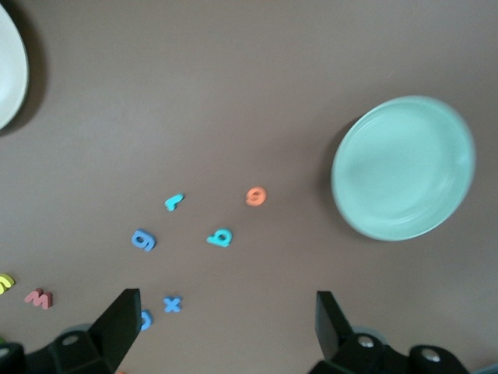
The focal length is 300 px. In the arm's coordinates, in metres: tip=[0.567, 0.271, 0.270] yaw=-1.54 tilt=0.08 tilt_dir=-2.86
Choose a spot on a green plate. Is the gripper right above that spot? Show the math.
Green plate: at (404, 167)
Spot straight below the gripper: (237, 191)
Error right in the image ≈ 0.241 m
Error up in the image ≈ 0.033 m
Image right, in the arm's axes = (cos(yaw), sin(yaw)) = (cos(-1.54), sin(-1.54)) = (0.031, -1.000)
Image up, in the arm's axes = (-sin(yaw), cos(yaw)) = (1.000, 0.031)
Move = error right · image right + error up · image up = 0.241 · (0.031, -1.000) + 0.033 · (1.000, 0.031) = (0.040, -0.240) m
New position = tip + move = (0.567, 0.271) + (0.040, -0.240) = (0.607, 0.031) m
Distance to move = √(0.040² + (-0.240)²) = 0.243 m
Lined up (within 0.02 m)? 0.243 ≥ 0.02, so no
